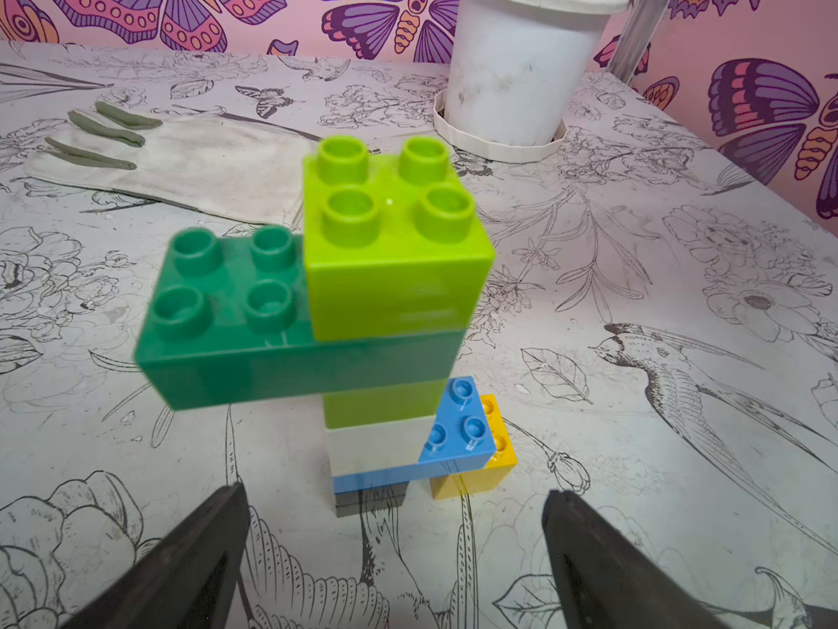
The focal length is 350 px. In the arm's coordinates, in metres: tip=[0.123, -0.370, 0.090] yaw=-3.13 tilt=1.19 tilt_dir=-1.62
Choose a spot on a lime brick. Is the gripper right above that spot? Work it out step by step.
Lime brick: at (399, 254)
Where the gripper would land: (374, 559)
Offset right in the picture ≈ -0.009 m, after correcting for the viewing angle (in raw pixels, the point is right of the landing spot)
Offset up in the picture ≈ 0.020 m
Picture right, in the arm's axes = (cos(yaw), sin(yaw)) = (cos(-3.13), sin(-3.13)) = (-1.000, -0.012)
Picture up, in the arm's axes = (-sin(yaw), cos(yaw)) = (0.012, -1.000)
Move = offset right * picture right + offset up * picture up = -0.009 * (-1.000, -0.012) + 0.020 * (0.012, -1.000) = (0.009, -0.020) m
Goal = tip + move = (0.123, -0.370) + (0.009, -0.020) = (0.132, -0.390) m
Length of the move = sqrt(0.009^2 + (-0.020)^2) = 0.022 m
Lined up (within 0.02 m)? 0.022 >= 0.02, so no
